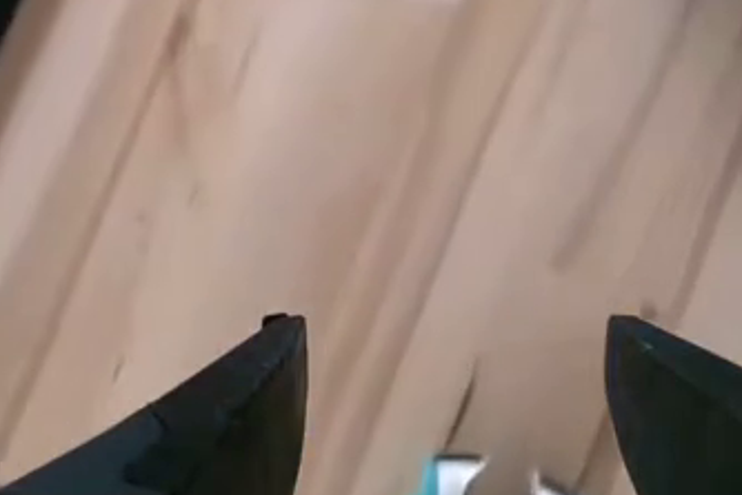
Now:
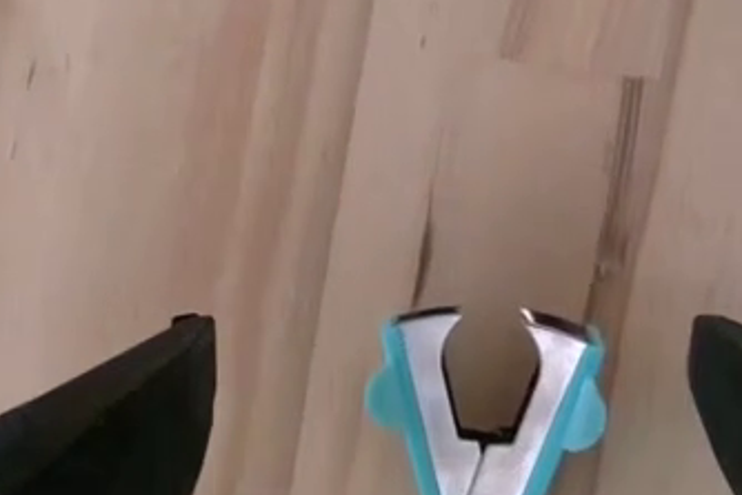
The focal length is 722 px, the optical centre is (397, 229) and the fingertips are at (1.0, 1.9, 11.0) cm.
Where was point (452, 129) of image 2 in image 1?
[504, 314]
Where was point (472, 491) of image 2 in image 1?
out of view
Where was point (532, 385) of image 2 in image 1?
out of view
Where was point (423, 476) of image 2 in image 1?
out of view
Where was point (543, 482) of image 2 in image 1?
out of view
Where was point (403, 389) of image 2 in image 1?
out of view
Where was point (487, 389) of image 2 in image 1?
out of view
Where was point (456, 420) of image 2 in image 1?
out of view
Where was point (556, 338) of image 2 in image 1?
out of view
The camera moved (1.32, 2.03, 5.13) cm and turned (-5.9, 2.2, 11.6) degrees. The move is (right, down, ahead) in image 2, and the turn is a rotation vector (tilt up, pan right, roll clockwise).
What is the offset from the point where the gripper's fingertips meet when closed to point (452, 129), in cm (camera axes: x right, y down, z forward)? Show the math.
Match in image 1: (504, 314)
Lens distortion: small
Without the rotation = (504, 314) rotated by (5.9, -2.2, -11.6) degrees = (483, 219)
Parallax in y = 219 − 129 = 90 px
Pixels from centre = 219 − 229 = -10 px
Depth = (focal length × move down − pixels from centre × move ahead) ÷ parallax = (722 × 2.03 − (-10) × 5.13) ÷ 90 = (1465.66 − (-51.3)) ÷ 90 = 1516.96 ÷ 90 = 16.9 cm
Right of the camera = (x − centre x) × depth ÷ focal length = (452 − 397) × 16.9 ÷ 722 = 1.3 cm
Down from the camera = (y − centre y) × depth ÷ focal length = (129 − 229) × 16.9 ÷ 722 = -2.3 cm
From the fingertips = (right, down, depth) − fingertips = (1.3, -2.3, 16.9) − (1.0, 1.9, 11.0) = (0.3, -4.2, 5.9) cm
Would the fingertips close on that exact spot? no
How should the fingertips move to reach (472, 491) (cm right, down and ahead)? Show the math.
Match in image 1: out of view, so can't triangulate
Estimated depth ≈ 15.3 cm
Right of the camera = (x − centre x) × depth ÷ focal length = (472 − 397) × 15.3 ÷ 722 = 1.6 cm
Down from the camera = (y − centre y) × depth ÷ focal length = (491 − 229) × 15.3 ÷ 722 = 5.6 cm
From the fingertips = (right, down, depth) − fingertips = (1.6, 5.6, 15.3) − (1.0, 1.9, 11.0) = (0.6, 3.7, 4.3) cm
Would the fingertips close on that exact spot? no
